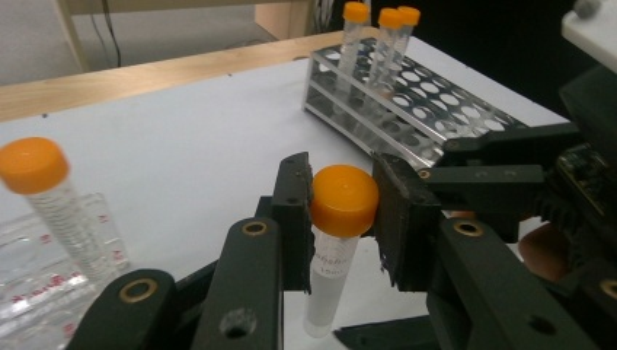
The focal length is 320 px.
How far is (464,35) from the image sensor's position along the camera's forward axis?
110.5cm

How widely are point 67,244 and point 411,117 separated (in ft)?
0.819

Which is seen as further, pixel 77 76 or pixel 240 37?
pixel 240 37

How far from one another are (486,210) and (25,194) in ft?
0.599

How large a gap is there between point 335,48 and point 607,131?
0.936 feet

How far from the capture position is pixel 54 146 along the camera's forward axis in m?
0.121

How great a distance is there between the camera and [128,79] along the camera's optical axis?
40.2cm

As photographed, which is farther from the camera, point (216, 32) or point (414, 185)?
point (216, 32)

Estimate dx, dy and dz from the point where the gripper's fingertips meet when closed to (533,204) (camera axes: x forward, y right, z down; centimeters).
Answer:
(1.4, 8.0, 1.0)

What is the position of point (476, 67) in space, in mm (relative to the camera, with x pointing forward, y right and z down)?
(1113, 596, -380)

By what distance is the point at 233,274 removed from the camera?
0.057 metres

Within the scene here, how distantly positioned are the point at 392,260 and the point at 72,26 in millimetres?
1637

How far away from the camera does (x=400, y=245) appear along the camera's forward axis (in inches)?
3.01

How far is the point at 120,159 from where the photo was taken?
11.04 inches

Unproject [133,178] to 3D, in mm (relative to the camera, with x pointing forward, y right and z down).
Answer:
(268, -150, 3)

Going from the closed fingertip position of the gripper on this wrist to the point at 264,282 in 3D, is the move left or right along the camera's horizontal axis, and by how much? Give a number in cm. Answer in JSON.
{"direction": "left", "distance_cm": 1.8}

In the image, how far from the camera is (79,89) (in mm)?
372

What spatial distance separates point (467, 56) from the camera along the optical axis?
1123 mm

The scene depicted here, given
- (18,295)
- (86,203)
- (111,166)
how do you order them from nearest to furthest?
(18,295) → (86,203) → (111,166)

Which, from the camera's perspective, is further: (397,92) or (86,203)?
(397,92)

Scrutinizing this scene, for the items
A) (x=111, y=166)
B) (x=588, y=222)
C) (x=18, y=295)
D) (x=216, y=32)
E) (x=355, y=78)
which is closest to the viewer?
(x=588, y=222)

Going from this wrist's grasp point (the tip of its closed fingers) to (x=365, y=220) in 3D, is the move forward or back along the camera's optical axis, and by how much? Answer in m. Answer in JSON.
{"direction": "back", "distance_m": 0.029}

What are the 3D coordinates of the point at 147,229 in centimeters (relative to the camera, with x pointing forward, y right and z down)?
(23.8, -12.1, 4.1)

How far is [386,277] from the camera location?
242 mm

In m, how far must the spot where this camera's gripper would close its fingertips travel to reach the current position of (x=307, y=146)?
0.225

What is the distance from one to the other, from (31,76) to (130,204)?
1716 millimetres
